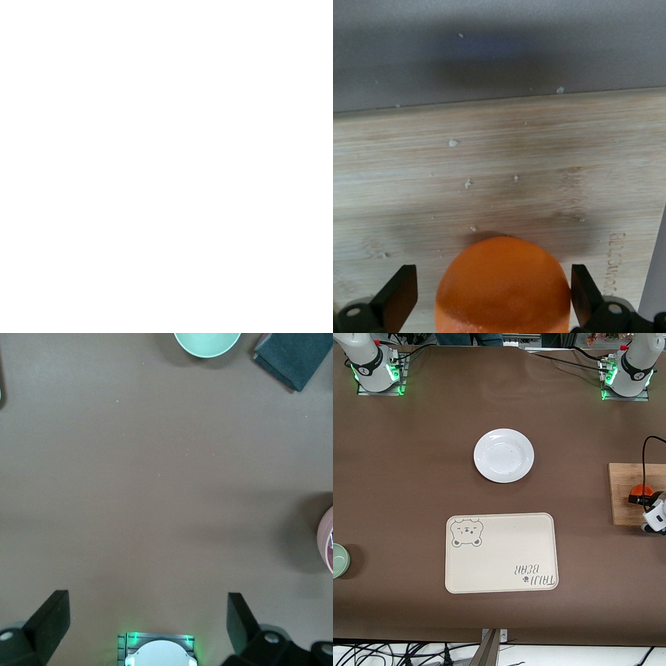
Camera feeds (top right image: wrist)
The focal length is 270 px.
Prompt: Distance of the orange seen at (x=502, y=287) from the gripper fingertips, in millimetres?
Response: I'd put it at 40 mm.

